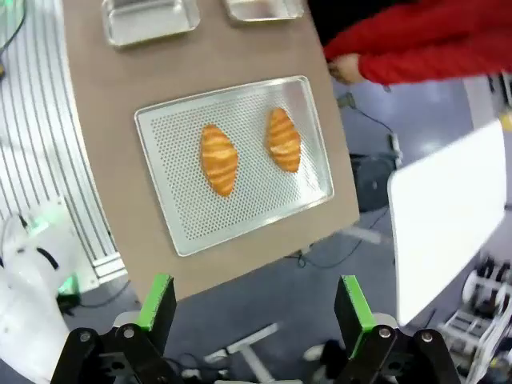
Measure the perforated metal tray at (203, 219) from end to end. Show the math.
Physical span ≈ 31.0 cm
Opposite edges: (218, 90), (258, 227)
Span in pixels = √((258 - 218)² + (227 - 90)²) = 143 px
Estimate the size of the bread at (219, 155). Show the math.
Physical span ≈ 12.9 cm
Opposite edges: (219, 129), (219, 194)
Span in pixels = 194 - 129 = 65 px
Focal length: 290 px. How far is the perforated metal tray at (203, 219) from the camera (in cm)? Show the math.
Depth = focal length × physical span / span in pixels = 290 × 31.0 / 143 = 62.9 cm
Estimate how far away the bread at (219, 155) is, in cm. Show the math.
Depth = focal length × physical span / span in pixels = 290 × 12.9 / 65 = 57.6 cm
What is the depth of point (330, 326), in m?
1.966
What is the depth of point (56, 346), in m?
0.307
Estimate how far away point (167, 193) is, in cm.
56.0
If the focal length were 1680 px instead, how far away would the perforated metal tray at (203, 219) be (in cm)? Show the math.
Depth = focal length × physical span / span in pixels = 1680 × 31.0 / 143 = 364.2 cm
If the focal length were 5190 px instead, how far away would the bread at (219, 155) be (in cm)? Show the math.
Depth = focal length × physical span / span in pixels = 5190 × 12.9 / 65 = 1030.0 cm
